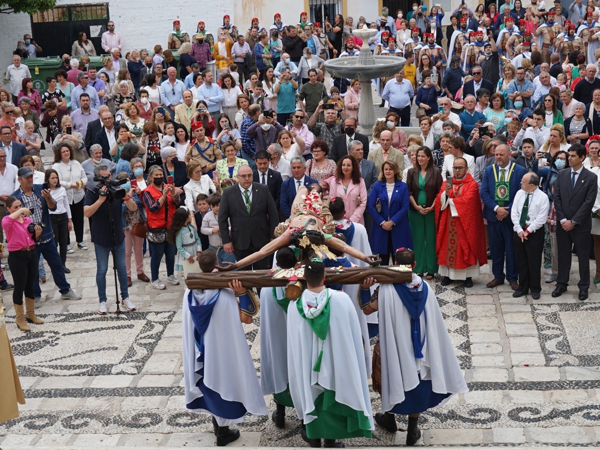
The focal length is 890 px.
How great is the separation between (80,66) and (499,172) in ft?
35.8

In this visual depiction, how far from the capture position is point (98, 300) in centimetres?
1164

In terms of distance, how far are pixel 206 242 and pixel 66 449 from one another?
17.2 feet

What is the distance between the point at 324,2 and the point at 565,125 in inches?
626

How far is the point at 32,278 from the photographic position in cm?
1079

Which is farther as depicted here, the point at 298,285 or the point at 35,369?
the point at 35,369

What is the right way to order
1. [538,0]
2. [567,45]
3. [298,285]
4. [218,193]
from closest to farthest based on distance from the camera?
[298,285] < [218,193] < [567,45] < [538,0]

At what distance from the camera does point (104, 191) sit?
1067cm

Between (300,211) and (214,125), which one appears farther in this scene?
(214,125)

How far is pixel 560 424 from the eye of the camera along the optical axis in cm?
775

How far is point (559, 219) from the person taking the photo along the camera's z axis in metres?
10.9

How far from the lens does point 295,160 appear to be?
11415 millimetres

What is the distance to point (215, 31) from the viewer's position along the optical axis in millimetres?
26696

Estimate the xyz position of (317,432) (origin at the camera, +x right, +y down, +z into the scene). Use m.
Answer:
(0.15, 1.70, 7.29)

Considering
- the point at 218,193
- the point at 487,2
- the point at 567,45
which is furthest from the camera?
the point at 487,2

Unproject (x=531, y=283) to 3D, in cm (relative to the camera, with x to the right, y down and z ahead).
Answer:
(287, 73, 1101)

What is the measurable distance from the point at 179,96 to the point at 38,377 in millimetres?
8604

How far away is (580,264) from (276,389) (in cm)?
484

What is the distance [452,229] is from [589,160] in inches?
80.7

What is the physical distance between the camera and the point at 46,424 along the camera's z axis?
8248 mm

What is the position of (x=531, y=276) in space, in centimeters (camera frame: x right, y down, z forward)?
(286, 64, 1094)

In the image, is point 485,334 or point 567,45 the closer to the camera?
point 485,334

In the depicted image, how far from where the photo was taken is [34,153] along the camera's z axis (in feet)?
47.4
